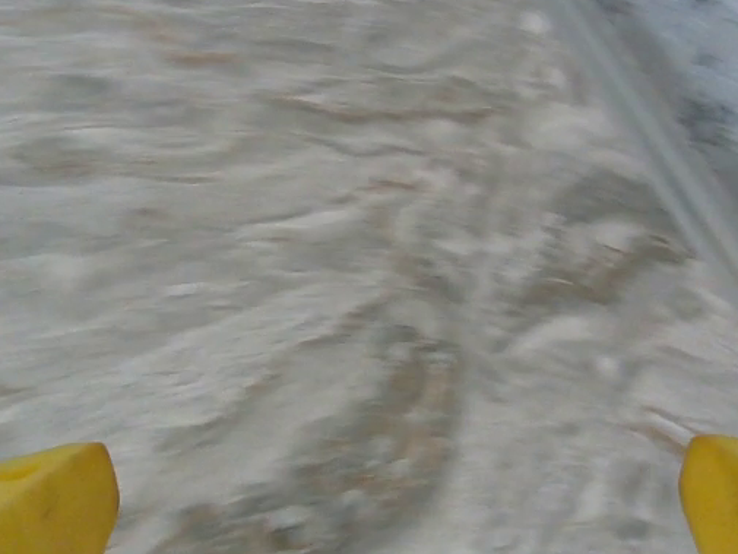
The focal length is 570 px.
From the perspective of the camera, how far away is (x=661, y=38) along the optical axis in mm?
343

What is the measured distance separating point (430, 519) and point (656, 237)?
164mm

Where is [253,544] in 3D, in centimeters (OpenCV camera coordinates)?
(-3.9, 9.0, 19.7)

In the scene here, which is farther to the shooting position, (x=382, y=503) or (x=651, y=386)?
(x=651, y=386)

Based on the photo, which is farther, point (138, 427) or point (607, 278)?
point (607, 278)

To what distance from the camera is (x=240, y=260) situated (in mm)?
238

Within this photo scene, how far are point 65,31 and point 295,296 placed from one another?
17.9cm

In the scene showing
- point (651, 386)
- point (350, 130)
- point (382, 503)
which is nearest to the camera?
point (382, 503)

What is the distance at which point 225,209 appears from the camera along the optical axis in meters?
0.25

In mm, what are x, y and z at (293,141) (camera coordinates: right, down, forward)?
(-35, -63, 264)

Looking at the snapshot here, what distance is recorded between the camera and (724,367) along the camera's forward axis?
0.24 meters

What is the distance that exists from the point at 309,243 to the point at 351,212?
0.02 meters

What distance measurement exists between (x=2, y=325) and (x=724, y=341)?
0.29m

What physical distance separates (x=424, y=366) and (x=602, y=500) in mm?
83

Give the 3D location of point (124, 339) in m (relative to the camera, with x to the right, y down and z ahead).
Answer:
(-0.093, 0.024, 0.221)

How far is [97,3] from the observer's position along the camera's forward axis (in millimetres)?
287

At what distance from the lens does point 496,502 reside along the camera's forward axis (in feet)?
0.69

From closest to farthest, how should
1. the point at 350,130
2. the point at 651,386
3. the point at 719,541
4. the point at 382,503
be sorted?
the point at 719,541 < the point at 382,503 < the point at 651,386 < the point at 350,130

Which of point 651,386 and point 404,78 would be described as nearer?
point 651,386

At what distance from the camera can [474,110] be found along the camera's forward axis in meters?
0.28

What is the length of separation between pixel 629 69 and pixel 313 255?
0.669 ft

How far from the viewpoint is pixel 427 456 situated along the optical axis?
213 millimetres

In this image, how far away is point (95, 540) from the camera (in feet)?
0.30
